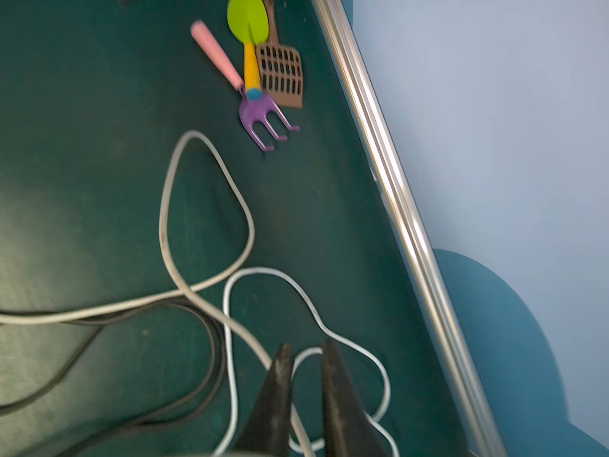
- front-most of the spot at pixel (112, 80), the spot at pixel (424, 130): The spot at pixel (112, 80).
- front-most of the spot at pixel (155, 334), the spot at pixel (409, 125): The spot at pixel (155, 334).
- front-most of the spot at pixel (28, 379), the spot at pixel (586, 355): The spot at pixel (28, 379).
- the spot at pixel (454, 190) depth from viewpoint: 39.9 centimeters.
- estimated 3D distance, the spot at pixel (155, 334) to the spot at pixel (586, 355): 53.1 centimeters.
